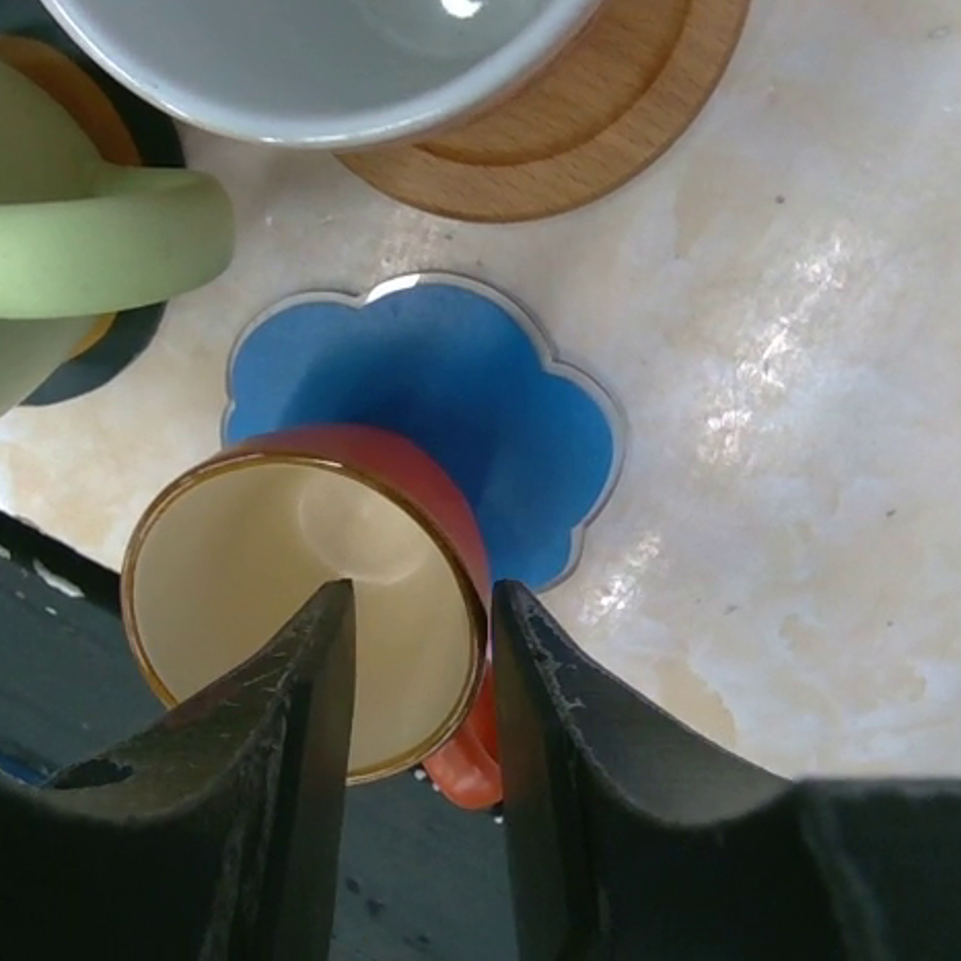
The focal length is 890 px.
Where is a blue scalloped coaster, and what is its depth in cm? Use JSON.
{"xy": [424, 363], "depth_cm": 19.0}
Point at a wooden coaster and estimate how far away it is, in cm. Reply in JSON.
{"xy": [552, 149], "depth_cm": 16.7}
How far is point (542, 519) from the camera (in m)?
0.20
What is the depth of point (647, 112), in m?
0.16
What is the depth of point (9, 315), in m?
0.10
